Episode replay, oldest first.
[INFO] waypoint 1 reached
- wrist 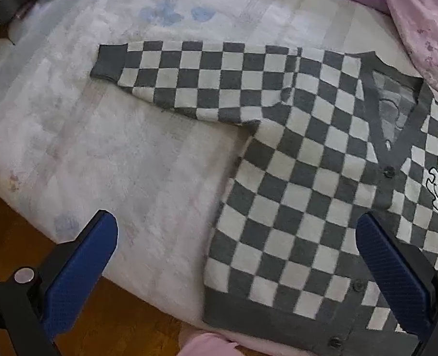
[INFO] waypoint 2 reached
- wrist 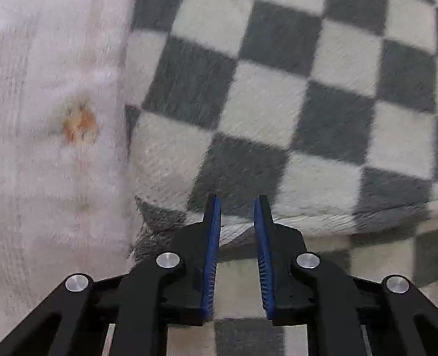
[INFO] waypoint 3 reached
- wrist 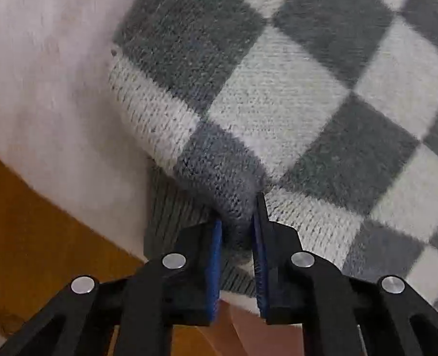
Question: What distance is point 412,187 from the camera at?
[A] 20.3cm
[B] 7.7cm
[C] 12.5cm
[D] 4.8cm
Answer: [C]

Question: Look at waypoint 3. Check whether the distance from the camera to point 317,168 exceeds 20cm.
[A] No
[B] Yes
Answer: [A]

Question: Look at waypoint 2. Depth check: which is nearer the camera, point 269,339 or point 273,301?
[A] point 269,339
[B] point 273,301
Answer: [B]

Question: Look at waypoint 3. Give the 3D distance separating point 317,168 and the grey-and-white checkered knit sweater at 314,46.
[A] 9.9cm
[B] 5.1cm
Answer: [B]

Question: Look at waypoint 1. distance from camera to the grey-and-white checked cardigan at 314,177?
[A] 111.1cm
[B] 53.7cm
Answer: [B]

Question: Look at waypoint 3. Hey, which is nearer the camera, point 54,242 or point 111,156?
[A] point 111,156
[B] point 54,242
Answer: [A]

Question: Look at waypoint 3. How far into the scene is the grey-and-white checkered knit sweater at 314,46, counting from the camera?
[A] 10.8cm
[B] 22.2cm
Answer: [A]

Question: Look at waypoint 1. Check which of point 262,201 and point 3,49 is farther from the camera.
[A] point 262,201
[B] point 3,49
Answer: [B]

